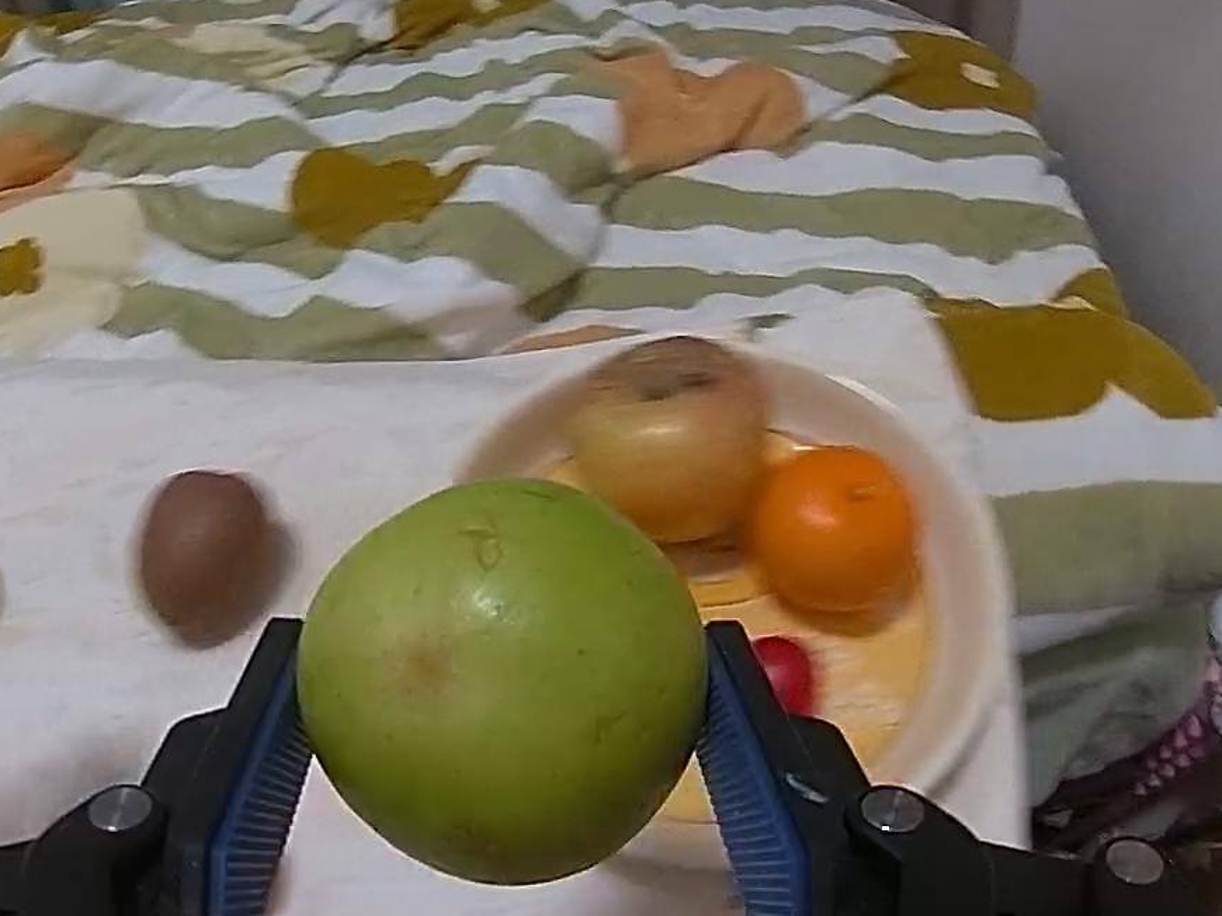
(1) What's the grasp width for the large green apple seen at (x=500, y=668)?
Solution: ~4.9 cm
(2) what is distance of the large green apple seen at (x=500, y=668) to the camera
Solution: ~9.0 cm
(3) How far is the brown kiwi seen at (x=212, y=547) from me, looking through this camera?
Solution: ~28.9 cm
